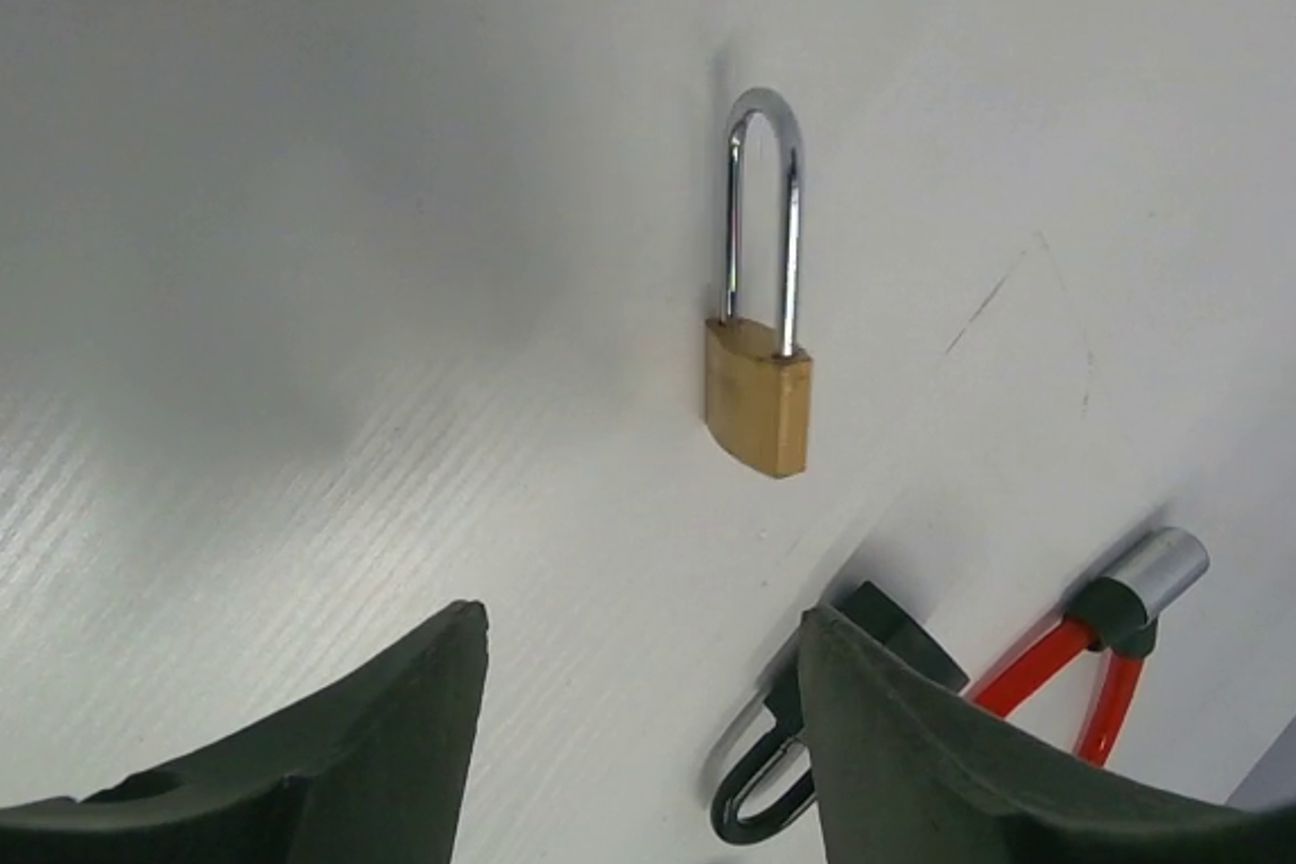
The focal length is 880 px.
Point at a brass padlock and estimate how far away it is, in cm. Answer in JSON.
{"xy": [756, 365], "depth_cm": 18.1}
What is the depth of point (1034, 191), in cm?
22.9
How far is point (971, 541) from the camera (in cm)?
28.9
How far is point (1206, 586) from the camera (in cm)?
41.7
